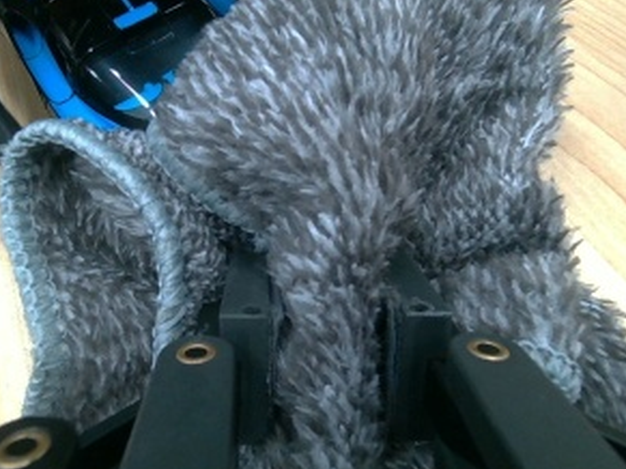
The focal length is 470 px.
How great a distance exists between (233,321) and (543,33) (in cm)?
7.5

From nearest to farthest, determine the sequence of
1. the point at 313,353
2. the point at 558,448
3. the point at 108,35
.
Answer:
1. the point at 558,448
2. the point at 313,353
3. the point at 108,35

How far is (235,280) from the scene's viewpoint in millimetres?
77

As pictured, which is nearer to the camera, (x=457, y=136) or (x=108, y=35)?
(x=457, y=136)

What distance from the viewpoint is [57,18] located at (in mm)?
126

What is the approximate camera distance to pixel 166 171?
0.074m

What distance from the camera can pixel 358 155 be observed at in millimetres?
74

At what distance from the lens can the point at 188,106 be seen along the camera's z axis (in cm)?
7.2

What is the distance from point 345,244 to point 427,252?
0.95 inches

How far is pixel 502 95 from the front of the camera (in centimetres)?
8.9

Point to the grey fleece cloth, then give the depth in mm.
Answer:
[381,147], 75 mm

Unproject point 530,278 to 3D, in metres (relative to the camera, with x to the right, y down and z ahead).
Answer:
(0.038, 0.008, 0.084)

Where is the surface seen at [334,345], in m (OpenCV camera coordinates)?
(0.003, 0.017, 0.072)

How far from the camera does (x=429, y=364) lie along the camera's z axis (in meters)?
0.073

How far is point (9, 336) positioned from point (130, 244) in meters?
0.059

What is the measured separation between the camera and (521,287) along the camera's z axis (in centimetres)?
8.3

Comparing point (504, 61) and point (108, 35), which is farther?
point (108, 35)

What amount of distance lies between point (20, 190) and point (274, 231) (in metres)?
0.044
